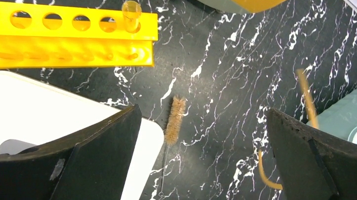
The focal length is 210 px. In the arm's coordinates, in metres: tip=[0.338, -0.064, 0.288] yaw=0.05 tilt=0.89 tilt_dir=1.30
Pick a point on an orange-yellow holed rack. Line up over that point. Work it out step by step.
Orange-yellow holed rack: pixel (74, 34)
Spot straight below the gripper: (150, 88)
Error right in the picture ≈ -0.108 m
Error up in the picture ≈ 0.077 m
Picture right, in the arm's axes = (cos(yaw), sin(yaw)) = (cos(0.05), sin(0.05)) = (0.999, 0.050)
Picture up, in the arm's axes = (-sin(yaw), cos(yaw)) = (-0.050, 0.999)
Move = error right × picture right + error up × picture up = -0.108 × (0.999, 0.050) + 0.077 × (-0.050, 0.999) = (-0.112, 0.072) m
New position = tip + move = (0.338, -0.064) + (-0.112, 0.072) = (0.226, 0.008) m
Distance to move = √((-0.112)² + 0.072²) = 0.133 m
Lined up before the move (within 0.02 m)? 0.133 ≥ 0.02, so no
